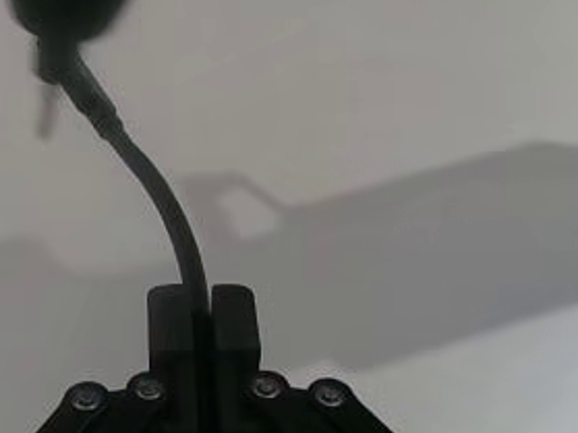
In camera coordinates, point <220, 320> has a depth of 16.3 cm.
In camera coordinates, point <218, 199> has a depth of 29.6 cm.
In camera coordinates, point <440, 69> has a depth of 33.4 cm.
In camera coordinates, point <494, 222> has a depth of 29.3 cm.
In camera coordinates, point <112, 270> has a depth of 27.4 cm.
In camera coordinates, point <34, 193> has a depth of 29.1 cm.
